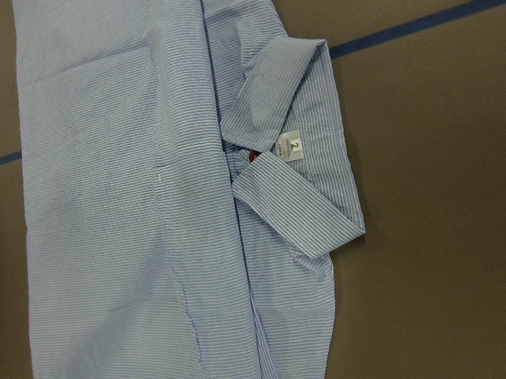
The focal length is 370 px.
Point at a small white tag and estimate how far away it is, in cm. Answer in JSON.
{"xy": [288, 144], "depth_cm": 31.9}
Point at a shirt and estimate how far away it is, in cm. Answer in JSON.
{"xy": [179, 264], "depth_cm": 32.8}
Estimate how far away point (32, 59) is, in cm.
44.2
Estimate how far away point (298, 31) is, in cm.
32.1
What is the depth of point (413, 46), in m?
0.283
